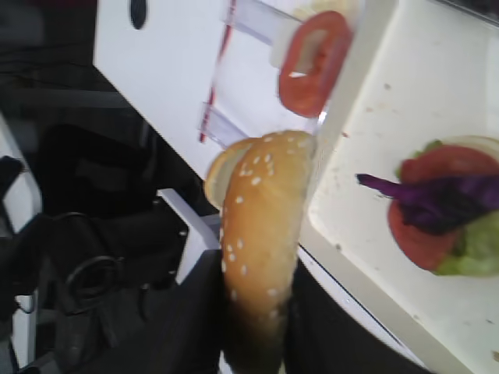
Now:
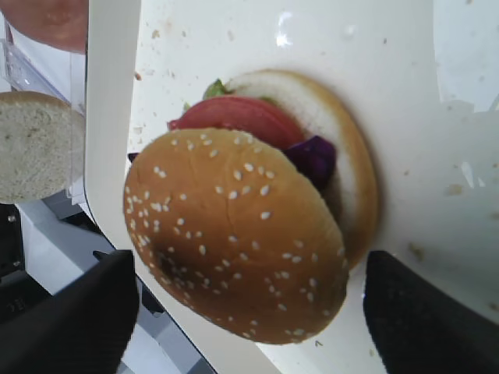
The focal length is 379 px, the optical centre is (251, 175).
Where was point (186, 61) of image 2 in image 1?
[394, 127]
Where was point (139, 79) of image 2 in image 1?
[347, 136]
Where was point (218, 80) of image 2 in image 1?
[438, 140]
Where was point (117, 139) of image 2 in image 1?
[316, 174]
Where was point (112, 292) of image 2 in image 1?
on the gripper
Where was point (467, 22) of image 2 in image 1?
out of view
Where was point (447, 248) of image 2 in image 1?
out of view
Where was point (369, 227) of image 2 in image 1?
out of view
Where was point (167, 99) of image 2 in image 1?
[369, 149]
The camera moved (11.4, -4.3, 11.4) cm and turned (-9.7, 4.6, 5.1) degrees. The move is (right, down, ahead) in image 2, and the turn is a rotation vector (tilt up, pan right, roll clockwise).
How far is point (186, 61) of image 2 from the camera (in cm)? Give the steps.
In image 1: (394, 127)
Lens distortion: small
With the camera's turn undone = (394, 127) rotated by (9.7, -4.6, -5.1) degrees = (357, 50)
Disparity in x = 357 - 186 = 171 px
Pixels from centre = 357 - 251 = 106 px
Depth = (focal length * move right - pixels from centre * move ahead) / disparity = (379 * 11.4 - 106 * 11.4) / 171 = (4320.6 - 1208.4) / 171 = 3112.2 / 171 = 18.2 cm
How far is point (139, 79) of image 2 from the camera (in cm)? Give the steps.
In image 1: (347, 136)
Lens distortion: small
With the camera's turn undone = (347, 136) rotated by (9.7, -4.6, -5.1) degrees = (311, 63)
Disparity in x = 311 - 139 = 172 px
Pixels from centre = 311 - 251 = 60 px
Depth = (focal length * move right - pixels from centre * move ahead) / disparity = (379 * 11.4 - 60 * 11.4) / 172 = (4320.6 - 684) / 172 = 3636.6 / 172 = 21.1 cm
